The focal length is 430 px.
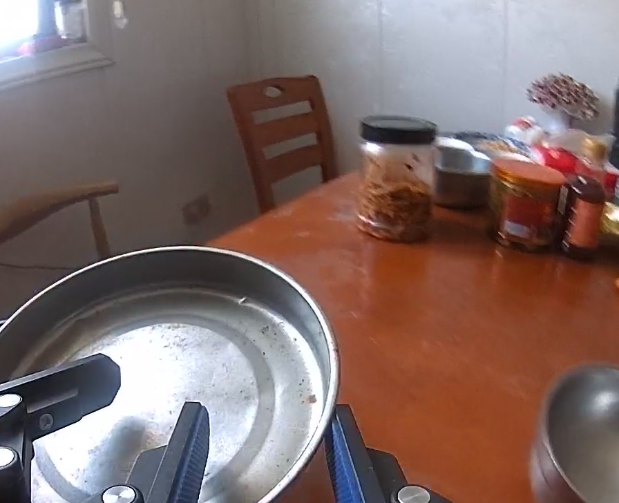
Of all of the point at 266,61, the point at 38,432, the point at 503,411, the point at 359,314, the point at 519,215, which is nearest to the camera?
the point at 38,432

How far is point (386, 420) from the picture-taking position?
0.867 feet

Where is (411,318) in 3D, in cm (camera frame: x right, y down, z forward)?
(9.1, 5.8, 36.9)

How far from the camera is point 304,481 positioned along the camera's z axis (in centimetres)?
22.1

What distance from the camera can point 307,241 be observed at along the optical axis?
20.20 inches

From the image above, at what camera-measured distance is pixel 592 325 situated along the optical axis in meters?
0.353

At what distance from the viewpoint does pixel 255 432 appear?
0.437ft

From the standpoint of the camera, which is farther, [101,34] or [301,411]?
[101,34]

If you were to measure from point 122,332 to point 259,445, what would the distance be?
8.3 cm

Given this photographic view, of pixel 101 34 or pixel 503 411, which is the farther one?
pixel 101 34

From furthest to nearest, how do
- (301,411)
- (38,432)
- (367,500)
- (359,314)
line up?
(359,314) → (301,411) → (38,432) → (367,500)

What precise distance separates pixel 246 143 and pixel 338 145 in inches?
16.65

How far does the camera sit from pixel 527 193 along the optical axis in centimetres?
46.6

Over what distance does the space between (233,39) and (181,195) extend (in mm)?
591

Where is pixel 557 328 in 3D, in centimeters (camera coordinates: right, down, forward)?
(23.6, 6.5, 35.1)

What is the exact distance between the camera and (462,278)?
431 mm

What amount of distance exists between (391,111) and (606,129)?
689 mm

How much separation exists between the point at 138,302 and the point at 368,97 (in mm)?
1312

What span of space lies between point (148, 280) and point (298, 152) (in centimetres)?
121.7

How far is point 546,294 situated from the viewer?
40.3 cm

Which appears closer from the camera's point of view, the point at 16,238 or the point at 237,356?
the point at 237,356

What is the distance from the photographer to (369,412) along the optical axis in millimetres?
271

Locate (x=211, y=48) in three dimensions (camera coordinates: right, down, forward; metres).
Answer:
(-0.307, -0.686, 1.286)
